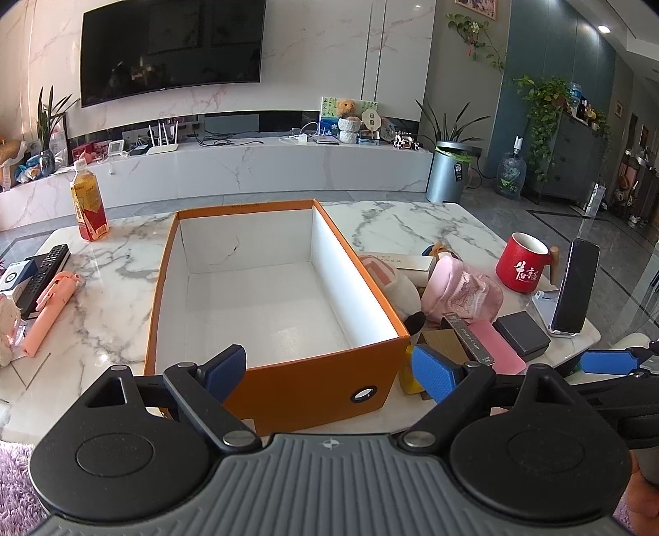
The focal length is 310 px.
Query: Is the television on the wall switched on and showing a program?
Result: No, the television screen is dark.
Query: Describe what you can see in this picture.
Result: A black gripper reaches toward a marble-patterned table holding an open, empty box with a white interior and various small items, in a living room with a wall-mounted TV and plants.
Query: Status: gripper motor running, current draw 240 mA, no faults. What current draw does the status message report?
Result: The reported current draw is 240 mA.
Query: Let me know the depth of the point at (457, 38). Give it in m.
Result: 1.7
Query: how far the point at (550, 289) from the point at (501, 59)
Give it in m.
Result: 2.4
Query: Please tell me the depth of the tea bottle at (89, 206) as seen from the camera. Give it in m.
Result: 0.5
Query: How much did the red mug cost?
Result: I can't tell from the photo what the mug cost.
